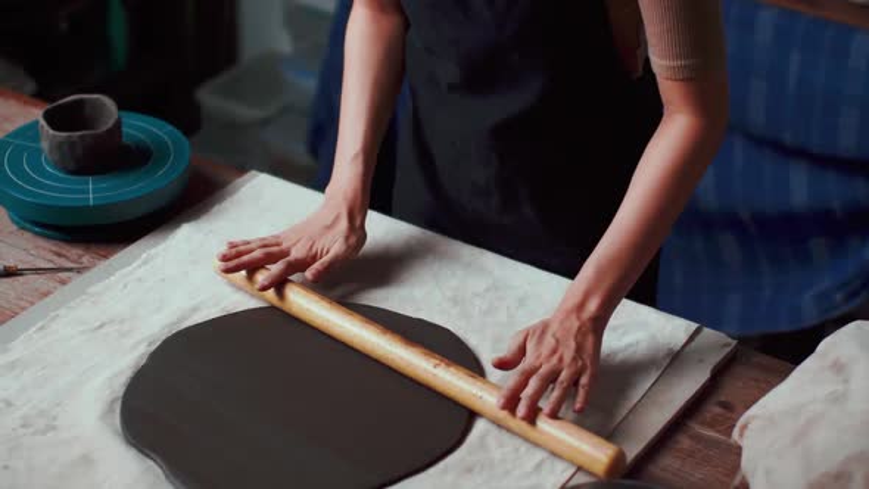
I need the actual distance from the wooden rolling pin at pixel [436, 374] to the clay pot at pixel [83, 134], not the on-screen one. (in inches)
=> 19.6 in.
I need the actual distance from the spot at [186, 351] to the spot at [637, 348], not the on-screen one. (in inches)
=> 17.6 in.
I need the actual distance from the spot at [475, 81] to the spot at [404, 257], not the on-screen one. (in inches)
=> 8.6 in.
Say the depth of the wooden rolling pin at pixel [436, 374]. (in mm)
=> 1499 mm.
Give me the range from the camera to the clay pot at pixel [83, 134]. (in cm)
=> 170.1 cm.
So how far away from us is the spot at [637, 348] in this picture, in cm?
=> 157.1 cm.
